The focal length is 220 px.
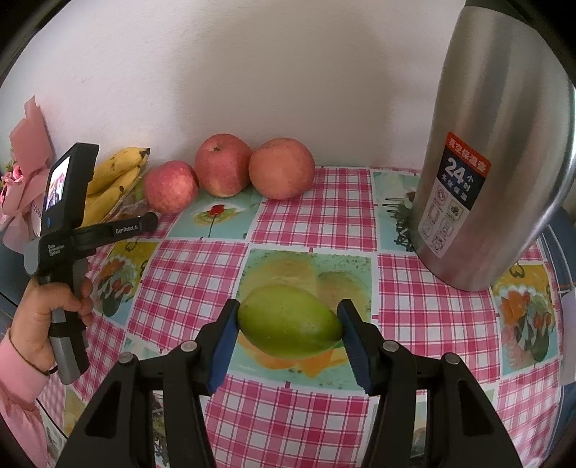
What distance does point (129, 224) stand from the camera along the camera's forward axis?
176mm

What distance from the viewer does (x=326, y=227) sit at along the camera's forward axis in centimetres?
21.2

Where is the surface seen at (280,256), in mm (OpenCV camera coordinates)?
(-6, 8, 201)

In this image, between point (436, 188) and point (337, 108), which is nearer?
point (436, 188)

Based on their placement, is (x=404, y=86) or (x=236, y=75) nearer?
(x=404, y=86)

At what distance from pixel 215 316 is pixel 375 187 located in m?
0.217

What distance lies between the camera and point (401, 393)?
50 millimetres

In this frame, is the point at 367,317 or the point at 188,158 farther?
the point at 188,158

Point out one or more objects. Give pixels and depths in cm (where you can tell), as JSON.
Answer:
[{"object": "apples", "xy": [171, 187], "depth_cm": 24.0}, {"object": "pink wrapped bouquet", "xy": [22, 173]}, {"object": "bananas", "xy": [112, 173], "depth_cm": 23.6}, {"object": "tall steel thermos flask", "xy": [493, 144]}, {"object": "green mango", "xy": [288, 326], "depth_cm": 9.4}]

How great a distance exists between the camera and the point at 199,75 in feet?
0.615

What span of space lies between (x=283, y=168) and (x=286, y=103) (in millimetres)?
87

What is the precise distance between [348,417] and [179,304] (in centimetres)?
17.7

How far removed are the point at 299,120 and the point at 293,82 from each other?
48mm

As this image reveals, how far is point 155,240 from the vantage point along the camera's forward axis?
0.823 feet

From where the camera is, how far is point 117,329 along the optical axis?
18.7 centimetres

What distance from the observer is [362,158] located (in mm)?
252

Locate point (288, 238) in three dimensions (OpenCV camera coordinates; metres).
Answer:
(0.001, -0.008, 0.212)

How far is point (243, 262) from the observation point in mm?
204
